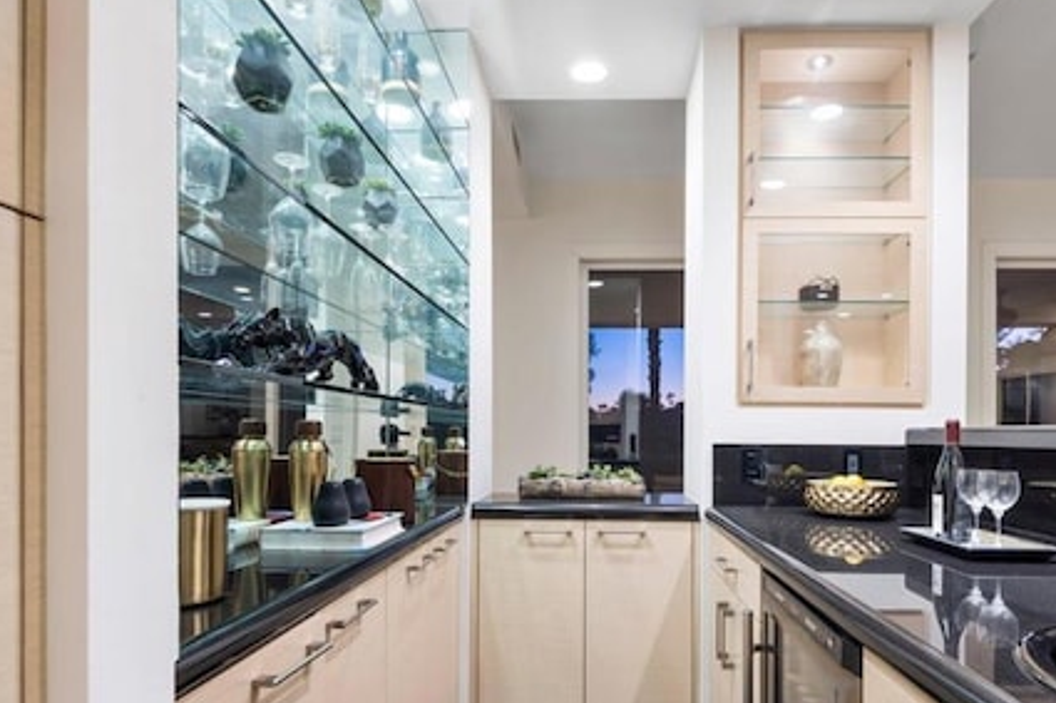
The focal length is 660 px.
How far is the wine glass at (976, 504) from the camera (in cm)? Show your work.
Endpoints: (972, 468), (975, 542)
Physical size ≈ 16.8 cm
Size in the image = √((975 − 972)² + (542 − 468)²) = 74 px
Distance from the camera = focal length × physical size / size in the image = 660 × 16.8 / 74 = 149.8 cm
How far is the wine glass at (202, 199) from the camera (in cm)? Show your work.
Endpoints: (201, 126), (201, 276)
Physical size ≈ 27.2 cm
Size in the image = 276 − 126 = 150 px
Distance from the camera = focal length × physical size / size in the image = 660 × 27.2 / 150 = 119.7 cm
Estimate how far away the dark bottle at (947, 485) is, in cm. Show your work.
Endpoints: (950, 418), (950, 538)
Physical size ≈ 27.6 cm
Size in the image = 538 − 418 = 120 px
Distance from the camera = focal length × physical size / size in the image = 660 × 27.6 / 120 = 151.8 cm
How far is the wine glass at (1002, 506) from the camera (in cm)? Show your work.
Endpoints: (1004, 469), (999, 536)
Physical size ≈ 14.6 cm
Size in the image = √((1004 − 999)² + (536 − 469)²) = 67 px
Distance from the camera = focal length × physical size / size in the image = 660 × 14.6 / 67 = 143.8 cm
